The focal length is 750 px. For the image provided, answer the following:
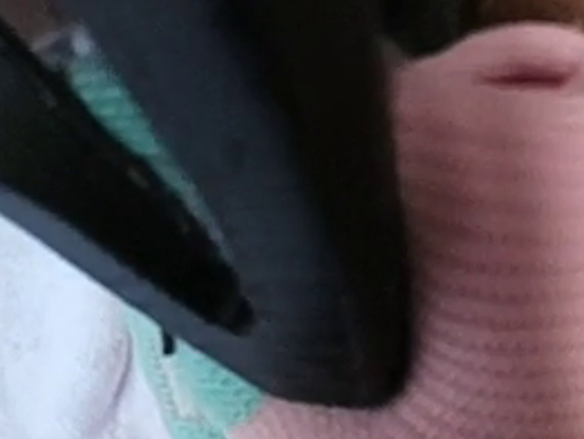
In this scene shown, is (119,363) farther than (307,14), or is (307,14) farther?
(119,363)

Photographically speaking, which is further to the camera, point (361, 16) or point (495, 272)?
point (495, 272)

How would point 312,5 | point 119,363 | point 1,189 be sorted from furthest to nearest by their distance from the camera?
point 119,363, point 1,189, point 312,5

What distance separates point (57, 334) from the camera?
115 millimetres

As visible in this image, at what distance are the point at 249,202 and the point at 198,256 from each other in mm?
23

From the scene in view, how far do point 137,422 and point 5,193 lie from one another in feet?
0.212

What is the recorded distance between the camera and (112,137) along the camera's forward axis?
2.60 inches

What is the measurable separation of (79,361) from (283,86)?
3.48 inches

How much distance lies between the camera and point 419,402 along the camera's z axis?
0.068m

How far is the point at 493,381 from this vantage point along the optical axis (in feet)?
0.216

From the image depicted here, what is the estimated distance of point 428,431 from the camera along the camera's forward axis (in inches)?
2.71

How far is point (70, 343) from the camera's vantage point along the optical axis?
11.4 centimetres

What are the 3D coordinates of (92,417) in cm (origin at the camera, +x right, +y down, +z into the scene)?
(-3.2, 3.2, 11.6)

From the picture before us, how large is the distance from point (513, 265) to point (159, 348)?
0.052m

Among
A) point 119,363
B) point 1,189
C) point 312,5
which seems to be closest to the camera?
point 312,5

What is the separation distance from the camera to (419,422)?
0.069m

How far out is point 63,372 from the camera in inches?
4.55

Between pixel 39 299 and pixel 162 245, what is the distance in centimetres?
5.6

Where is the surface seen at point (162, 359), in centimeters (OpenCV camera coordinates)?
(-1.8, 1.9, 10.1)

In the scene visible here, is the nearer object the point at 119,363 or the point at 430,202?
the point at 430,202

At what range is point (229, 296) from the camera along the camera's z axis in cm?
6.8

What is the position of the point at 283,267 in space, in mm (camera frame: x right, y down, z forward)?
(-1, 3, 52)
